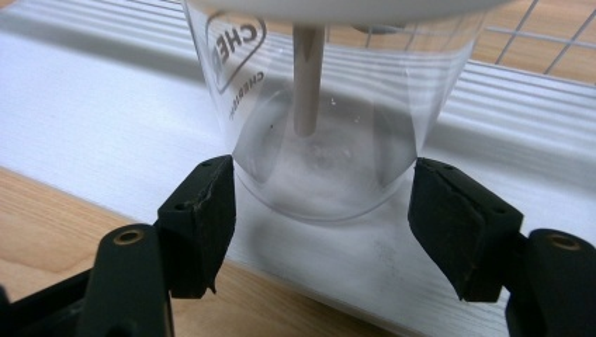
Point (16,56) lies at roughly 0.183 m from the camera.
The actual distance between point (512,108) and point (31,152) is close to 0.232 m.
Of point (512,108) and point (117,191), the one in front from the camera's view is point (117,191).
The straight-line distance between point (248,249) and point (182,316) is 0.036 m.
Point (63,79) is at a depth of 0.170 m.
